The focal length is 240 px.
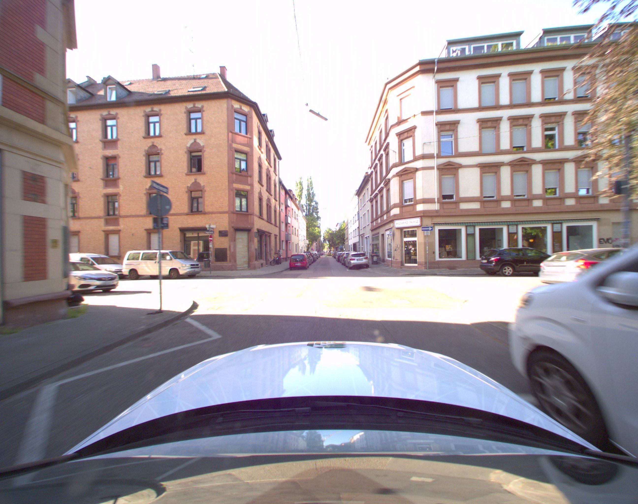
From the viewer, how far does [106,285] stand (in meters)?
10.2

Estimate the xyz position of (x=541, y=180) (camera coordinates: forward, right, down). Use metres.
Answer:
(16.87, 15.41, -4.91)

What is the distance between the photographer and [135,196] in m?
20.4

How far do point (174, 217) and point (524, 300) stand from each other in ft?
75.4

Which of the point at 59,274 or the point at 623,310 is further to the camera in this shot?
the point at 59,274

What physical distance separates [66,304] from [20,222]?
2050 mm

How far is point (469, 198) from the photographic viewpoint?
17.4 m

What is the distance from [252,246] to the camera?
812 inches

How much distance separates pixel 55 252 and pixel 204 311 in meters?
3.48

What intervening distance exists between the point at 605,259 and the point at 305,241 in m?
66.4

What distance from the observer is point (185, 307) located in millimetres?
7081

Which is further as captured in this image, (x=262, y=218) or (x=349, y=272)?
(x=262, y=218)

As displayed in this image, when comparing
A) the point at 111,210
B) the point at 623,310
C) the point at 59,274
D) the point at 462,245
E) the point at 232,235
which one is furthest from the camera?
the point at 111,210

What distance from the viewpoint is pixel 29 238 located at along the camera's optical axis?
5.01 meters

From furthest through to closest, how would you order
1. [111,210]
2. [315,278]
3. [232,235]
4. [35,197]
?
[111,210] → [232,235] → [315,278] → [35,197]

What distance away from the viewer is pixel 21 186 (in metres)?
4.89

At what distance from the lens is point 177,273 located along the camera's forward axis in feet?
49.5

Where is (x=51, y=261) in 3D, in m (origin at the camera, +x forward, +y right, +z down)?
(5.44, -6.19, 0.25)

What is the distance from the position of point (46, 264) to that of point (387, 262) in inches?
816

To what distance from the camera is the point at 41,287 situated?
5.21 meters

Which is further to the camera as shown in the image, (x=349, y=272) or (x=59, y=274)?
(x=349, y=272)

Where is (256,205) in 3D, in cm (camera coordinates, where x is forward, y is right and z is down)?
(2179, -607, -403)

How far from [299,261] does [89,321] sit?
54.1 feet
